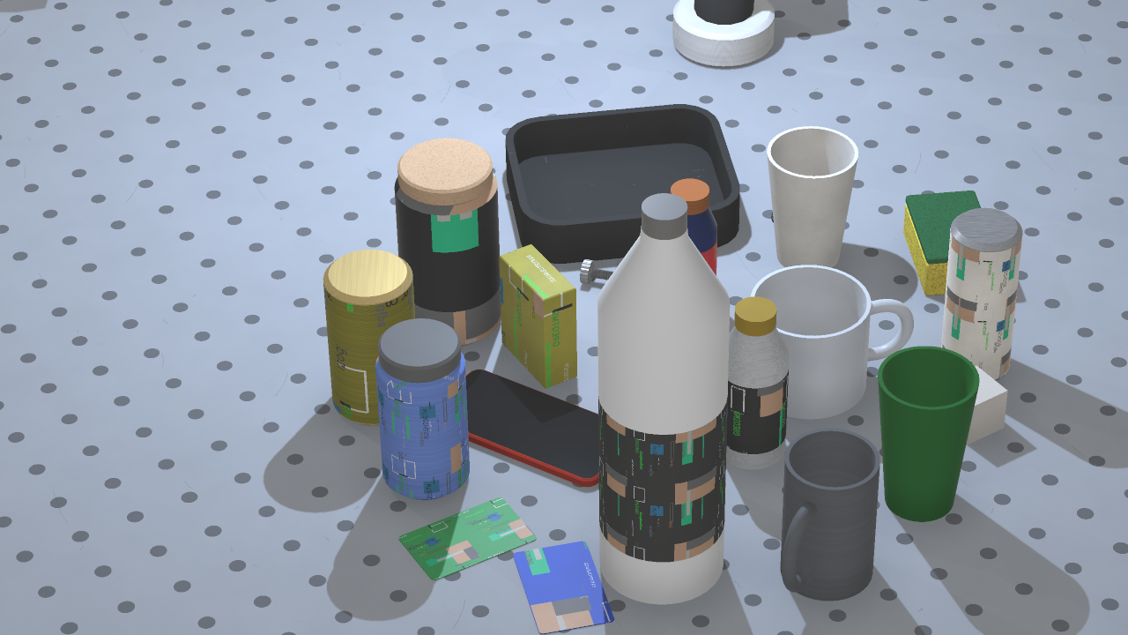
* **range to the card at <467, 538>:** 2.17 m
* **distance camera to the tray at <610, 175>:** 2.52 m
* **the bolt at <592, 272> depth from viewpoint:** 2.41 m
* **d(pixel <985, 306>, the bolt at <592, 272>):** 0.33 m
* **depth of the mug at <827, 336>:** 2.23 m
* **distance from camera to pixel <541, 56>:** 2.68 m
